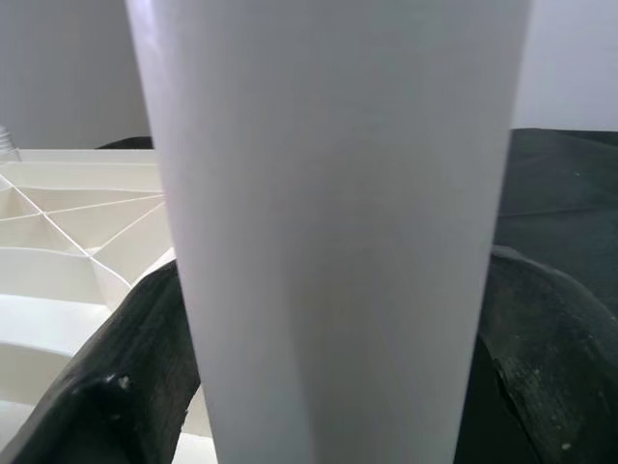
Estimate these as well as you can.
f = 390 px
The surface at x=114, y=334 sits 0.061 meters from the camera.
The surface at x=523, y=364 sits 0.067 meters from the camera.
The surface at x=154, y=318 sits 0.064 meters from the camera.
